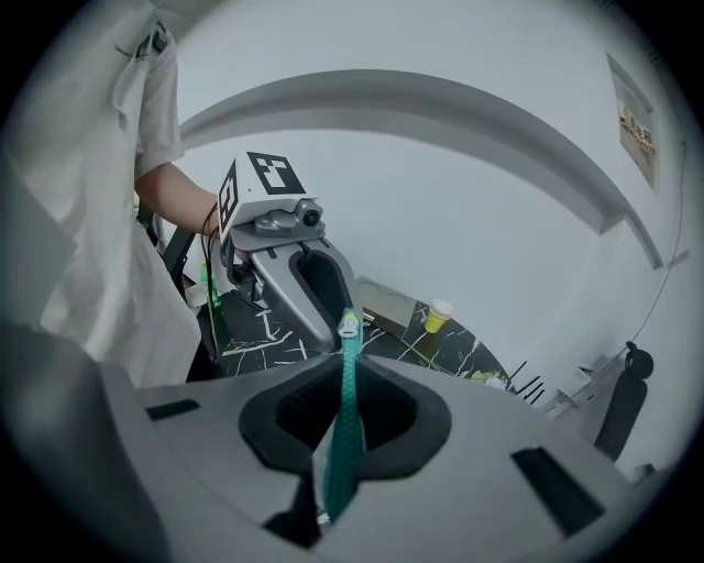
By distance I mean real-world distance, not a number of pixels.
So how far is point column 416, row 185 from point column 264, row 156?
=> about 0.553 m
So how far is point column 222, row 151 from point column 285, row 331?
=> about 1.088 m
So how far is point column 443, row 212 from point column 311, row 223?
=> about 0.556 m
